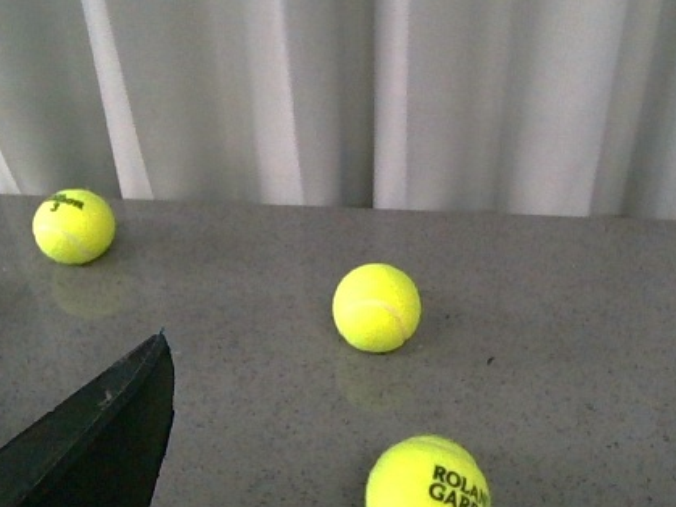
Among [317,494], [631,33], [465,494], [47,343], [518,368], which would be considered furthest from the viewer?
[631,33]

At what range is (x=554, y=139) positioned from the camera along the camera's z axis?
2.097 ft

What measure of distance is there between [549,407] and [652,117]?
368mm

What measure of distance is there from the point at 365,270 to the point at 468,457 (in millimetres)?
176

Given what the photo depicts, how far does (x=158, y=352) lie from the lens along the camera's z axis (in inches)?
3.77

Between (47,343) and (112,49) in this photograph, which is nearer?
(47,343)

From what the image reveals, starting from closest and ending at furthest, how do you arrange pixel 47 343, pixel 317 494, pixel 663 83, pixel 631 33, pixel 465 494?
pixel 465 494 → pixel 317 494 → pixel 47 343 → pixel 631 33 → pixel 663 83

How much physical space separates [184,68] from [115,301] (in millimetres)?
245

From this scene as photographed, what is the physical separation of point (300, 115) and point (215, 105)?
0.104 m

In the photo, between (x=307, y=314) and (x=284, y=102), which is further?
(x=284, y=102)

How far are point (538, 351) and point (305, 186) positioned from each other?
308 mm

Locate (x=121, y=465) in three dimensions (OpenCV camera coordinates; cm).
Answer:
(-2.8, 2.7, 8.7)

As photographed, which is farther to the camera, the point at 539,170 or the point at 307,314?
the point at 539,170

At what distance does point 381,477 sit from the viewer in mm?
350

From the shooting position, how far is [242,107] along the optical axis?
2.215ft

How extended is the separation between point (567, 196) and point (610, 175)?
58mm

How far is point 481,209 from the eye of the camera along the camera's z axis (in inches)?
28.63

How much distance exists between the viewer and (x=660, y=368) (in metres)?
0.484

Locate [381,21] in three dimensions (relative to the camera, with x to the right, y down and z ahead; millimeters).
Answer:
(41, -217, 587)

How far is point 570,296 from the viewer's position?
1.851ft

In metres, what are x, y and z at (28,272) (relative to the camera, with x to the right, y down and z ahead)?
(-0.287, 0.016, 0.615)

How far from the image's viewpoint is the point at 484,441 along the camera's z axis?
432 mm

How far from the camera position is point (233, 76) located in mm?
655
